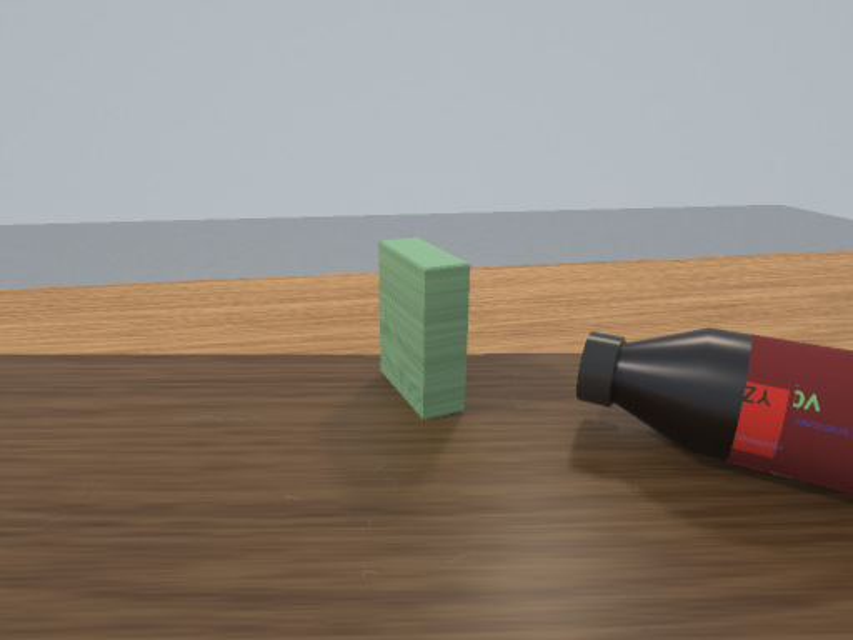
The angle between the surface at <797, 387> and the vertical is 42 deg.
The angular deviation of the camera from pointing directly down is 69 deg.
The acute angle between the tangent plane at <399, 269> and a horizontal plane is 90 deg.
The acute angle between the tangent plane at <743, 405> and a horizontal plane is 71 deg.
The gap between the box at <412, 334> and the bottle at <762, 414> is 4.6 cm.
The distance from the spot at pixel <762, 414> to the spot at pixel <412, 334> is 13.2 cm.
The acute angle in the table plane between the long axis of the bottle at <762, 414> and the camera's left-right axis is 28 deg.
